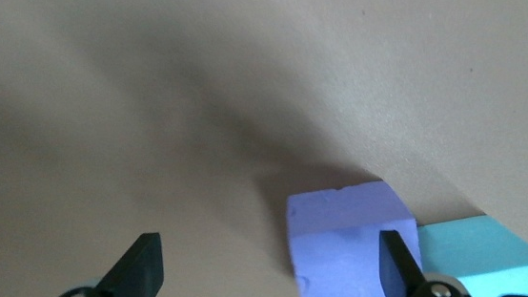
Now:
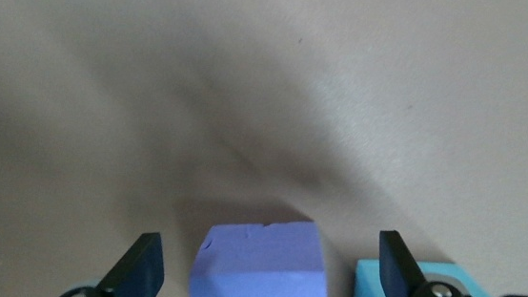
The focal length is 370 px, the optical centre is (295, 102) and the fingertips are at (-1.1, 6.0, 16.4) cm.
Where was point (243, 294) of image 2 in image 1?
[341, 249]
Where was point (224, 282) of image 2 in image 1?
[322, 239]
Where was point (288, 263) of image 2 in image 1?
[376, 216]
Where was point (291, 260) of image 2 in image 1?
[378, 213]
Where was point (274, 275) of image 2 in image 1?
[368, 228]
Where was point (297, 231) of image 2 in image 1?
[372, 190]
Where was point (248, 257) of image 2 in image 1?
[336, 216]
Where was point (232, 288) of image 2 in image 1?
[330, 245]
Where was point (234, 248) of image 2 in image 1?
[320, 211]
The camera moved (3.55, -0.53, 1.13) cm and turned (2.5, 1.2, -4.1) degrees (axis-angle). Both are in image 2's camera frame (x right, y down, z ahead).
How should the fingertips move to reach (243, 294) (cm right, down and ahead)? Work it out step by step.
Same point in image 1: (341, 249)
Lens distortion: small
With the camera's turn undone = (341, 249) rotated by (-2.5, -1.2, 4.1) degrees = (323, 270)
Parallax in x = 323 − 243 = 80 px
Pixels from centre = 323 − 295 = 28 px
Depth = (focal length × move right − pixels from centre × move ahead) ÷ parallax = (370 × 3.55 − 28 × 1.13) ÷ 80 = (1313.5 − 31.64) ÷ 80 = 1281.86 ÷ 80 = 16.0 cm
Right of the camera = (x − centre x) × depth ÷ focal length = (243 − 295) × 16.0 ÷ 370 = -2.2 cm
Down from the camera = (y − centre y) × depth ÷ focal length = (294 − 102) × 16.0 ÷ 370 = 8.3 cm
From the fingertips = (right, down, depth) − fingertips = (-2.2, 8.3, 16.0) − (-1.1, 6.0, 16.4) = (-1.1, 2.3, -0.4) cm
Would closing now pinch that exact spot? no
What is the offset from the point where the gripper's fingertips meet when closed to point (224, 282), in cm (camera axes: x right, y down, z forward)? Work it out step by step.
Same point in image 1: (322, 239)
Lens distortion: small
With the camera's turn undone = (322, 239) rotated by (-2.5, -1.2, 4.1) degrees = (304, 259)
Parallax in x = 304 − 224 = 80 px
Pixels from centre = 304 − 295 = 9 px
Depth = (focal length × move right − pixels from centre × move ahead) ÷ parallax = (370 × 3.55 − 9 × 1.13) ÷ 80 = (1313.5 − 10.17) ÷ 80 = 1303.33 ÷ 80 = 16.3 cm
Right of the camera = (x − centre x) × depth ÷ focal length = (224 − 295) × 16.3 ÷ 370 = -3.1 cm
Down from the camera = (y − centre y) × depth ÷ focal length = (282 − 102) × 16.3 ÷ 370 = 7.9 cm
From the fingertips = (right, down, depth) − fingertips = (-3.1, 7.9, 16.3) − (-1.1, 6.0, 16.4) = (-2.0, 1.9, -0.1) cm
Would closing now pinch that exact spot? no
